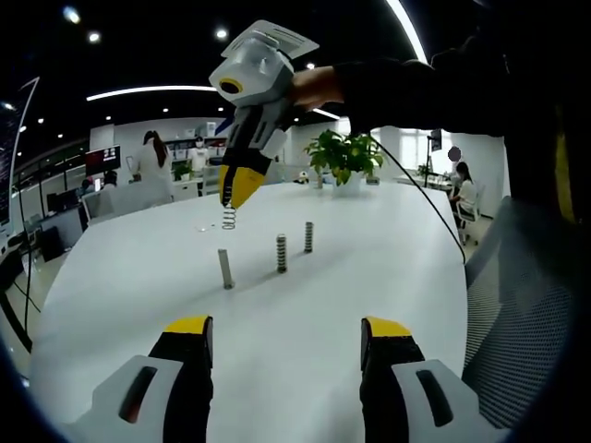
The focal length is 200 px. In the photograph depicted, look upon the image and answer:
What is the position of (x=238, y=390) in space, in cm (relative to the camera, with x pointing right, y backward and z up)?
(-4.2, -11.3, -13.0)

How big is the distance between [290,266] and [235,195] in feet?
0.52

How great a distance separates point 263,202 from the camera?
0.80 m

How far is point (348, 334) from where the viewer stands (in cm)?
17.3

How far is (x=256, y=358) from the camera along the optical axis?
148 mm

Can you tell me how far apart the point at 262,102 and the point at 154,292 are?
0.29 meters

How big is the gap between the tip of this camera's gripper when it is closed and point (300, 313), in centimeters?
10.0

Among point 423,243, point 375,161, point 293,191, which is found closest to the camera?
point 423,243

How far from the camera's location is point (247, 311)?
211 millimetres

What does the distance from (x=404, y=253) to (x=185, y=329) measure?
0.38m

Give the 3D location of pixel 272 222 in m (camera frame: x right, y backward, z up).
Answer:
(-0.049, -0.536, 0.018)

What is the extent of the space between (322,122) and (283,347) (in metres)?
6.99

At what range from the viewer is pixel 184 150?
4531 mm

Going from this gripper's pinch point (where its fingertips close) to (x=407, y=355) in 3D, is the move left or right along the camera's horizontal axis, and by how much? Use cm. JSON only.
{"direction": "right", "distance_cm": 4.7}

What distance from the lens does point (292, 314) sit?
0.681ft

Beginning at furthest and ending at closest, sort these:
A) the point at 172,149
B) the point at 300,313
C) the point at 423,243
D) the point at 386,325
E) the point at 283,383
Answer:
the point at 172,149
the point at 423,243
the point at 300,313
the point at 283,383
the point at 386,325

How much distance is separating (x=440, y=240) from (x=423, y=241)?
0.06 m

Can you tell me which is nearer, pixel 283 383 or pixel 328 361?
pixel 283 383

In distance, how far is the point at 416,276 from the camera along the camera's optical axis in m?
0.26

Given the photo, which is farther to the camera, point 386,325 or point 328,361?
point 328,361

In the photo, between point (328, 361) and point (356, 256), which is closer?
point (328, 361)

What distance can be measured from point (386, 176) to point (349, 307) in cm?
502.9

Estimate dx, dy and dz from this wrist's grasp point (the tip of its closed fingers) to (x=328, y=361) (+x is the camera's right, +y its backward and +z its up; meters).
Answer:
(0.030, -0.028, -0.059)

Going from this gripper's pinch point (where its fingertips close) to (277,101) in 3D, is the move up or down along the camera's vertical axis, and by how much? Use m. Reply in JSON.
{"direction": "up", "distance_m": 0.195}

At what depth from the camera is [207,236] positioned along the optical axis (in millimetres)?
439

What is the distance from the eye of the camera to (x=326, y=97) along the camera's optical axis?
0.684 ft

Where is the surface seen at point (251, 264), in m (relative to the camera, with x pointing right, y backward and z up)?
(-0.065, -0.319, -0.058)
